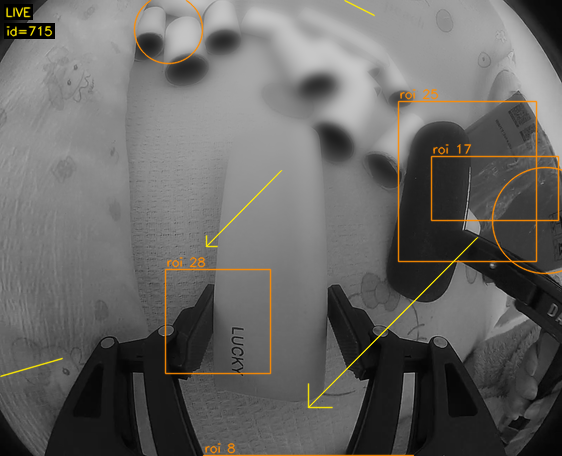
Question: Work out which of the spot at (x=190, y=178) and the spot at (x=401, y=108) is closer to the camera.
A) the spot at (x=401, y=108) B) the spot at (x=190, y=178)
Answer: B)

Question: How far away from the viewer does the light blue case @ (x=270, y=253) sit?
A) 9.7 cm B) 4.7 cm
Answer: A)

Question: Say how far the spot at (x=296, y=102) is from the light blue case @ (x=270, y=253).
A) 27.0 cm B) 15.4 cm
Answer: B)

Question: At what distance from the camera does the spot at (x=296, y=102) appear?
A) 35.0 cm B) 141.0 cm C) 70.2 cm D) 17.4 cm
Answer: D)

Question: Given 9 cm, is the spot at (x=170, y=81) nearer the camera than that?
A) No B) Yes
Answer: A)

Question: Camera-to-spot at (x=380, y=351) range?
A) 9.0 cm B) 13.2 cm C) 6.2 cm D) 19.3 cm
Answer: C)

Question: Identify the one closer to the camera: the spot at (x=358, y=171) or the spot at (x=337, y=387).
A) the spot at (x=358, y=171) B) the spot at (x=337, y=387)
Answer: B)

